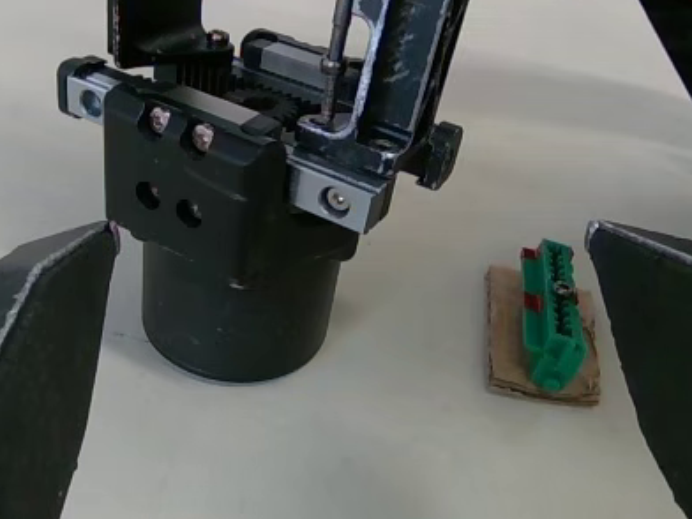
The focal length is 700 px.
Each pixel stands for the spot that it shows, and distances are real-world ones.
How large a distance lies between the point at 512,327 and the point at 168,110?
11.1 centimetres

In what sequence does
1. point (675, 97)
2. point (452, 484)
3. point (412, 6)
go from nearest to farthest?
point (412, 6) < point (452, 484) < point (675, 97)

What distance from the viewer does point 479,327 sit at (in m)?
0.191

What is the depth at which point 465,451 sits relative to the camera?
157mm

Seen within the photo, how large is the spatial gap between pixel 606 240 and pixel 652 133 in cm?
25.5

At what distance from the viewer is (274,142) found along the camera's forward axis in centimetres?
11.7

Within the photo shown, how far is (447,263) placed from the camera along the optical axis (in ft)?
0.696

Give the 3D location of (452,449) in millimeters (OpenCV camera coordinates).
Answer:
(23, 41, 156)

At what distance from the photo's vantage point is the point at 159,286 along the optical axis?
0.149 metres

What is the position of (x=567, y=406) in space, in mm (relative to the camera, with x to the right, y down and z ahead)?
(53, 35, 172)

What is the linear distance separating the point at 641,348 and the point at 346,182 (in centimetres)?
5.3

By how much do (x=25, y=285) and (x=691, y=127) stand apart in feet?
1.106

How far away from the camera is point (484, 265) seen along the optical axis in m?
0.215

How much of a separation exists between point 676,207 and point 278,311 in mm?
185

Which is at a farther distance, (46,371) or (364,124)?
(364,124)

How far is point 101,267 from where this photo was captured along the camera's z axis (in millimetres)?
90

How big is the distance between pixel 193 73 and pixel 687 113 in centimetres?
28.9

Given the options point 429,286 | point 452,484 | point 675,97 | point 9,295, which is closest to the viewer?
point 9,295

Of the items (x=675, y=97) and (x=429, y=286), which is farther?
(x=675, y=97)

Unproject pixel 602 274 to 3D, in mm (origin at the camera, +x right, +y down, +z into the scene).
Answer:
(35, 2, 99)

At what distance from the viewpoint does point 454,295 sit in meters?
0.200

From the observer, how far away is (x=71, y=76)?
0.137 metres

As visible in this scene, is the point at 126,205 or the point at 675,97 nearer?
the point at 126,205
